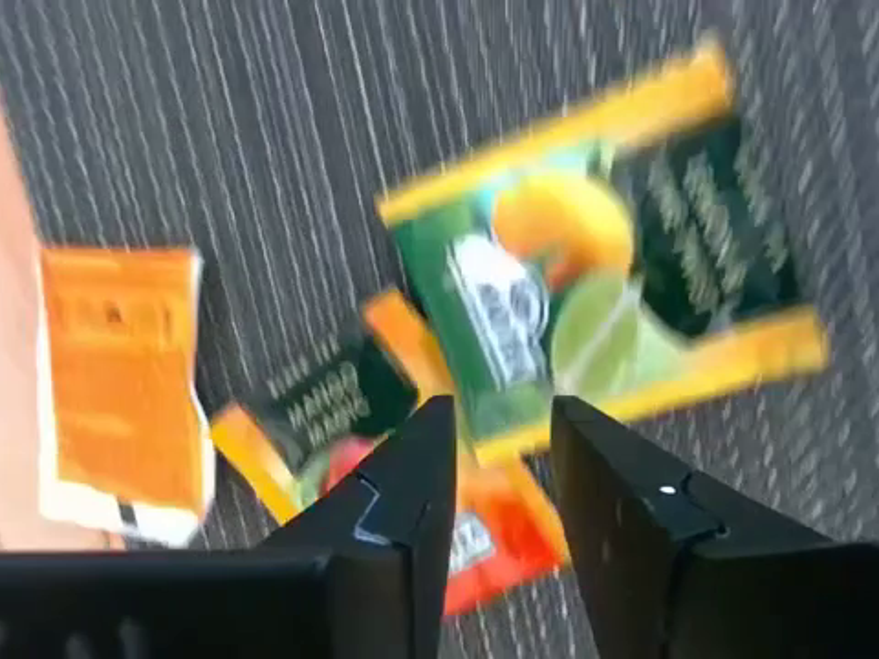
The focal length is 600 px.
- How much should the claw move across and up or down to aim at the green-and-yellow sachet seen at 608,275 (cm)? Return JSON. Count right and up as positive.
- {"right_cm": 2.1, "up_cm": 2.2}
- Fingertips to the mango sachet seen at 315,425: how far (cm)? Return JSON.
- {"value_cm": 6.0}
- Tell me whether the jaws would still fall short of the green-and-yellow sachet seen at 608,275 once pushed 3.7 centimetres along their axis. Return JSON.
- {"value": false}
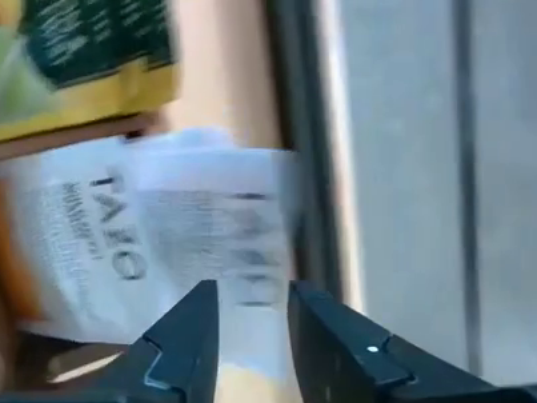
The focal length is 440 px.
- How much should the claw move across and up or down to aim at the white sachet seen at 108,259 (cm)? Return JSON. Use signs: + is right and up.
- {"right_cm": -4.4, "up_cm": 0.1}
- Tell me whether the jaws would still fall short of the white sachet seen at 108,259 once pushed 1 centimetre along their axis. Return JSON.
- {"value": true}
